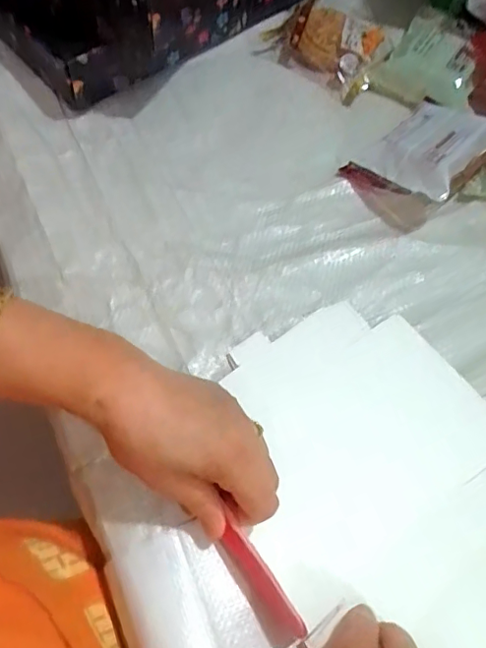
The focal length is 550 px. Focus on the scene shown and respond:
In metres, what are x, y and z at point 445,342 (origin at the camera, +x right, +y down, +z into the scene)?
(0.165, 0.015, 0.451)

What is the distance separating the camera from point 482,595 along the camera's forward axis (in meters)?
0.38

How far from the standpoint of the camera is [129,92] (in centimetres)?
55.4

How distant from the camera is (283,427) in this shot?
42.8 cm

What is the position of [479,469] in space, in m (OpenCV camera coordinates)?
(0.175, 0.108, 0.409)

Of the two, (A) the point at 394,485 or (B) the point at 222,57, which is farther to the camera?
(B) the point at 222,57

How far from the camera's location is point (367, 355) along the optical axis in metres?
0.43

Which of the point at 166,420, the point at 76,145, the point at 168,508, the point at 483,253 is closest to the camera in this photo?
the point at 166,420

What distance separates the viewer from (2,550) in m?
0.35

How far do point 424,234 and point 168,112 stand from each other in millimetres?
277

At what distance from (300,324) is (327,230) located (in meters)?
0.10

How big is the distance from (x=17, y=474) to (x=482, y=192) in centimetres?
56.0

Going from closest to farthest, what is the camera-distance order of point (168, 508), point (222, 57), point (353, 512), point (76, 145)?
point (168, 508)
point (353, 512)
point (76, 145)
point (222, 57)

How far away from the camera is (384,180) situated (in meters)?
0.50

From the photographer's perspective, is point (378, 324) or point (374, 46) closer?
point (378, 324)

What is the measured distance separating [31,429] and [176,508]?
284 mm

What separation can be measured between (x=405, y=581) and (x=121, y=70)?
505mm

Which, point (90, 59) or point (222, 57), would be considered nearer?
point (90, 59)

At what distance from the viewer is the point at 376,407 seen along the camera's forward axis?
1.409 ft

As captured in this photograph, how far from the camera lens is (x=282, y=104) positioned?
1.864 ft

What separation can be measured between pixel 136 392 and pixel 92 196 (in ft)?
0.86

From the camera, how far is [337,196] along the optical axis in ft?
1.69

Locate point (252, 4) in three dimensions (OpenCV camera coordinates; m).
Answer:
(0.010, -0.331, 0.574)
